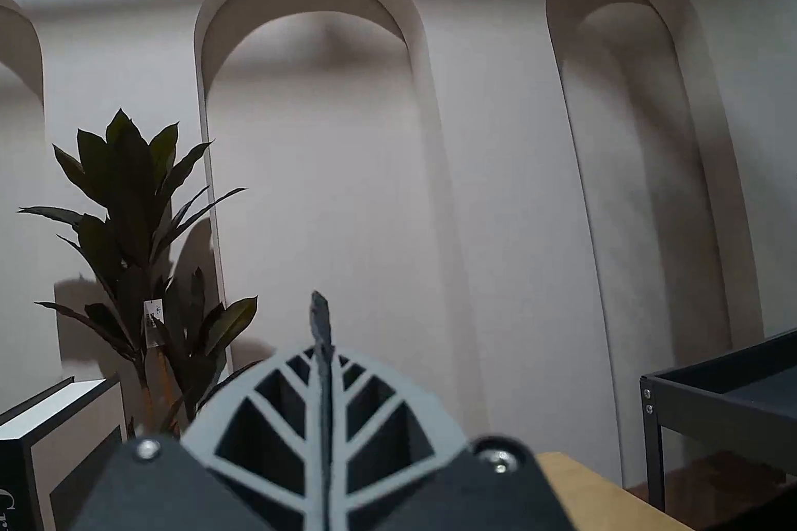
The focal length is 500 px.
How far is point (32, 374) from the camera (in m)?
1.566
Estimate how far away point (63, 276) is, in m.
1.478
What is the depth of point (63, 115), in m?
1.519
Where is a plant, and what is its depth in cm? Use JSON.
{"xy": [131, 175], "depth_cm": 123.7}
